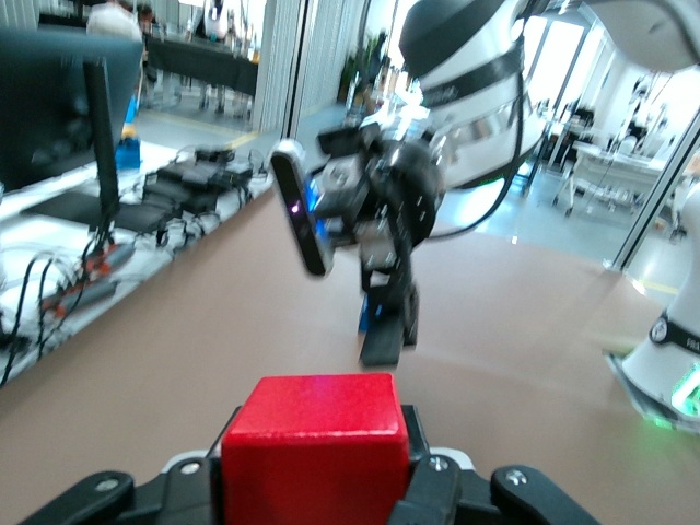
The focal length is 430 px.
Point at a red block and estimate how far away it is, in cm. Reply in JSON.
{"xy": [314, 447], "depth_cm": 11.4}
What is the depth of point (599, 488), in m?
0.587
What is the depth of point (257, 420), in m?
0.124
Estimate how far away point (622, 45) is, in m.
0.410
